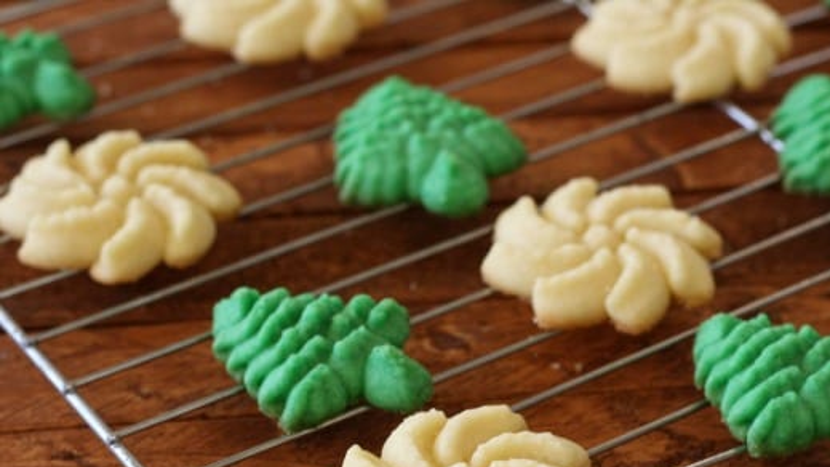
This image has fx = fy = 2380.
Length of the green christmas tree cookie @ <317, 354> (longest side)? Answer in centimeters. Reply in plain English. close to 4.3 cm
